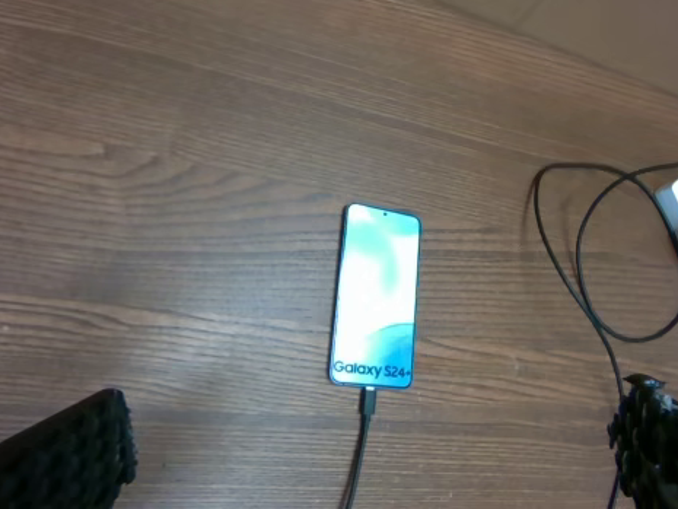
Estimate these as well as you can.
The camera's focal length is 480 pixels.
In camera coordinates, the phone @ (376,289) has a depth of 0.420 meters.
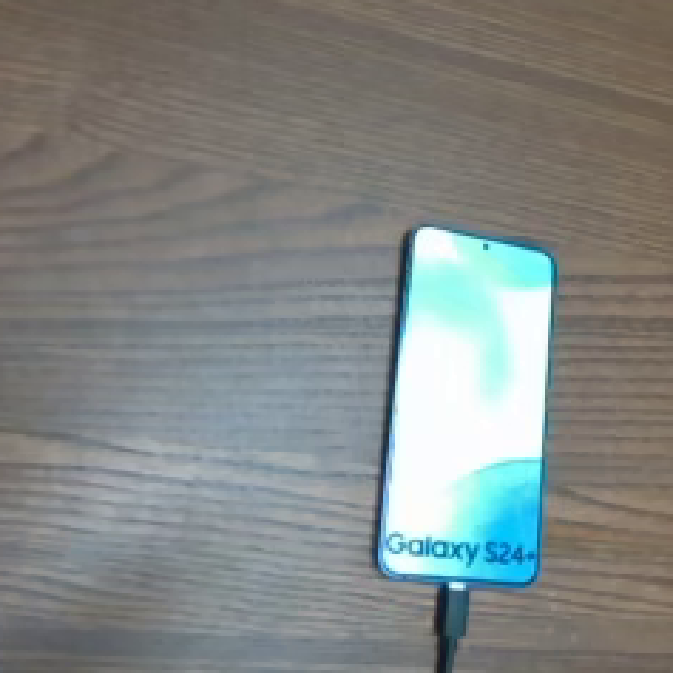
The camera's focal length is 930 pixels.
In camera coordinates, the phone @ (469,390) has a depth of 0.420 meters.
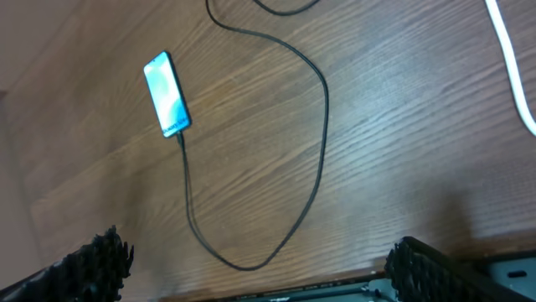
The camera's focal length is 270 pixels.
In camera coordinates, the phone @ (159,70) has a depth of 0.536 meters.
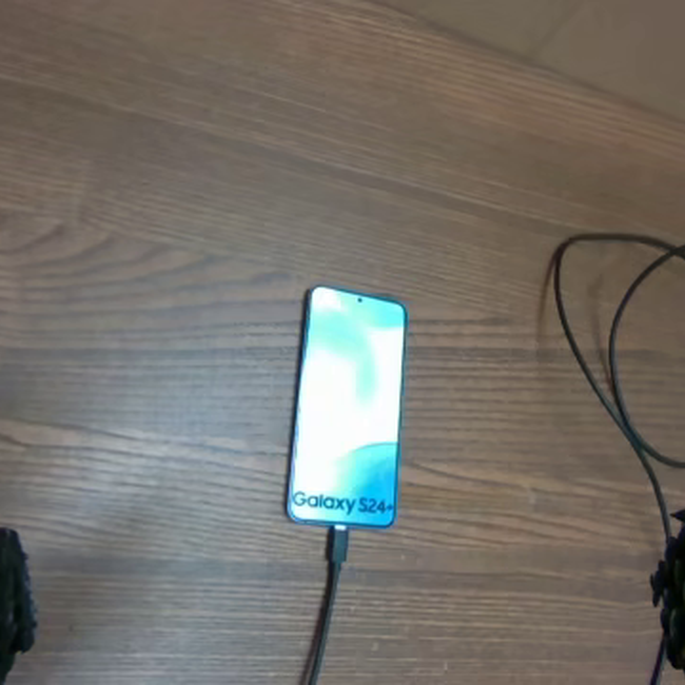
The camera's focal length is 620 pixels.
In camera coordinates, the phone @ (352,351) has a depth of 0.428 meters.
